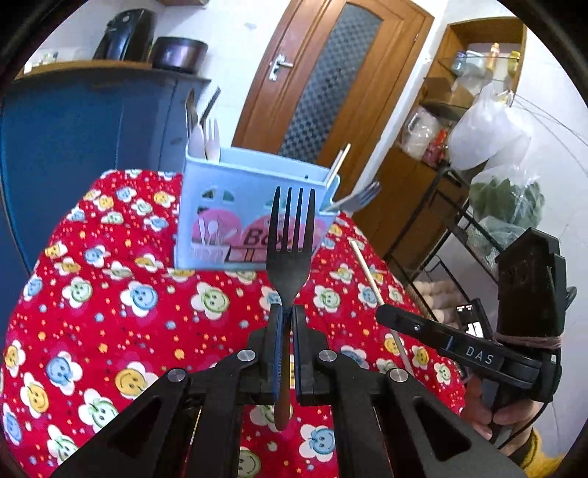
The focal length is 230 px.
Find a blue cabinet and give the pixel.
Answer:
(74, 121)

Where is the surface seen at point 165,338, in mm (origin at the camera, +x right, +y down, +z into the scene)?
(-114, 79, 175)

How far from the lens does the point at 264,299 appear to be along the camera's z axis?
25.2 centimetres

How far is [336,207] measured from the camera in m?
0.285

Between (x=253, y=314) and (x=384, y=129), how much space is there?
1.481 metres

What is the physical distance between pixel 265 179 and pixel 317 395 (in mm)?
182

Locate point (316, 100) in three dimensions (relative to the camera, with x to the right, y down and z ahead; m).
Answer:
(0.159, -0.905, 1.139)

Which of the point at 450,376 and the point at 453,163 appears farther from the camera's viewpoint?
the point at 453,163

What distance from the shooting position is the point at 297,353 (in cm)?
8.7

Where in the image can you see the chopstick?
[367, 274]

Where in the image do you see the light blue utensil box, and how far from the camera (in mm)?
(220, 191), 197 mm

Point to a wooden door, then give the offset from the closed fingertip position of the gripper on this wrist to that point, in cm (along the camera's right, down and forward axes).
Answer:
(323, 81), offset (20.3, -104.7, 92.6)

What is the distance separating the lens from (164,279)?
0.212 meters

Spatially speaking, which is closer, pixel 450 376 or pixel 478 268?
pixel 450 376

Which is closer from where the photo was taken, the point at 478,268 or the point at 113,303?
the point at 113,303

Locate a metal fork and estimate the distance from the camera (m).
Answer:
[290,270], 0.131 m

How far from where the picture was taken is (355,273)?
0.380 metres

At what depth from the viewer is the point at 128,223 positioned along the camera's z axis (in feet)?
0.890

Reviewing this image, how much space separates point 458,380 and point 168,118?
1331 millimetres

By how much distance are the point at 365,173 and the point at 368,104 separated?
0.477 meters

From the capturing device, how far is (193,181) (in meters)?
0.182

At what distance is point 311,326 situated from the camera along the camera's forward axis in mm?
252
